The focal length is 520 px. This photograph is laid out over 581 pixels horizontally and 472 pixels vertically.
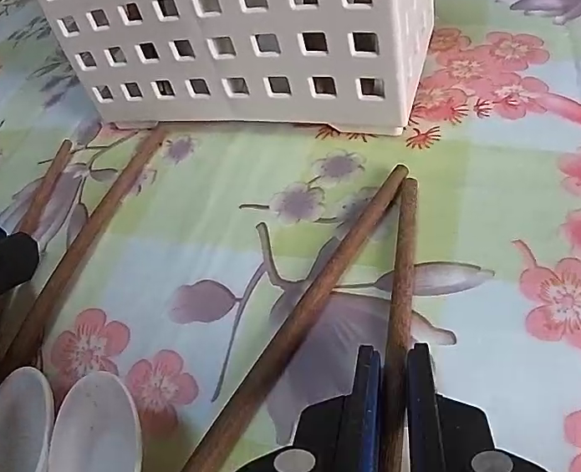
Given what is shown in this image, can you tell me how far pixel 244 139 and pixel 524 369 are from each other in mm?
135

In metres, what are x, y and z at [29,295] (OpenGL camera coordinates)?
(-0.103, -0.022, -0.182)

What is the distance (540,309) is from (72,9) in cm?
19.5

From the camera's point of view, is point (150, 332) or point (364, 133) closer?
point (150, 332)

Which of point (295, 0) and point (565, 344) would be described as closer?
point (565, 344)

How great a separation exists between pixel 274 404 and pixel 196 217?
0.252ft

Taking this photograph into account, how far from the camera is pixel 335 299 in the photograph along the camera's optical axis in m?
0.148

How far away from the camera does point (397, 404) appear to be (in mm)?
122

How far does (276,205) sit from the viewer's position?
0.177m

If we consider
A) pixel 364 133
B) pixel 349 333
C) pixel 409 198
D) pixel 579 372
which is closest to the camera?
pixel 579 372

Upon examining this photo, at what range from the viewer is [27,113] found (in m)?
0.275

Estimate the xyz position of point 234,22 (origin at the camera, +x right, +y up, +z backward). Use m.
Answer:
(-0.021, 0.070, -0.160)

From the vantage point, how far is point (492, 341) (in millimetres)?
128

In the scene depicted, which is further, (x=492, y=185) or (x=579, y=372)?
(x=492, y=185)

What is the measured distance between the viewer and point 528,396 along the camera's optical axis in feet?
0.381

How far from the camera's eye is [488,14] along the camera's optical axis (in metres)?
0.225

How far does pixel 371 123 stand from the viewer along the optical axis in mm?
179

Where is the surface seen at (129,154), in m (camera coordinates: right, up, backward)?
(-0.072, 0.035, -0.218)

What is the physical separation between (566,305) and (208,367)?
0.339 feet

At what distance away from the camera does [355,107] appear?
175 millimetres

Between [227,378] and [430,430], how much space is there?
0.236 ft

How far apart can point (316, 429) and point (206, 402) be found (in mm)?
58

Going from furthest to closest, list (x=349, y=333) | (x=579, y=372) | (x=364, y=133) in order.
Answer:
(x=364, y=133) → (x=349, y=333) → (x=579, y=372)
